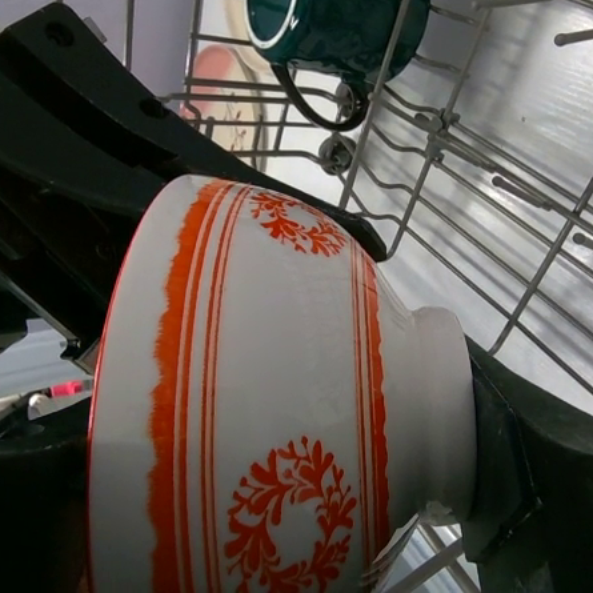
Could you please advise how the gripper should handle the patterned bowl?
Hold it firmly but gently, and keep it clear of the wire rack so it doesn't chip.
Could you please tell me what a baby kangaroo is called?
A joey
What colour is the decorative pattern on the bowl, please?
Orange-red
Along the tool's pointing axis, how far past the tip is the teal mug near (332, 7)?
about 21.1 centimeters
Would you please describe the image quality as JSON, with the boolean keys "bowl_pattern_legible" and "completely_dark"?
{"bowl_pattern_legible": true, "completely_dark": false}
